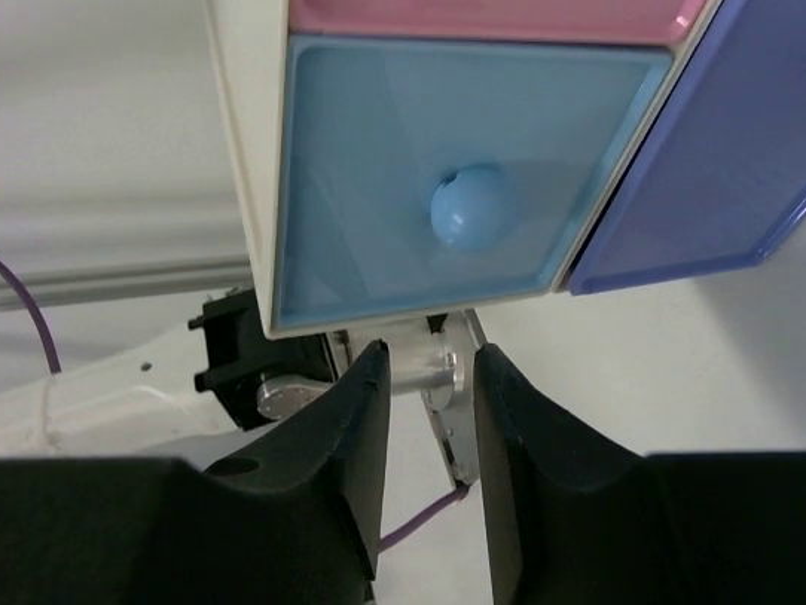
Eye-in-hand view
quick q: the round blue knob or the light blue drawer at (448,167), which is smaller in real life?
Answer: The round blue knob.
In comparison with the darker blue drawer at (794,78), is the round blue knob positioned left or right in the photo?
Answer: Left.
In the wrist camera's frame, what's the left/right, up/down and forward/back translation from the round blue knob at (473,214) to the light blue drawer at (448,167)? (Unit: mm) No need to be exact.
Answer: 5 millimeters to the left, 10 millimeters up, 1 millimeter forward.
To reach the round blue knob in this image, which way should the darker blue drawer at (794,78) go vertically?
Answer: Down.
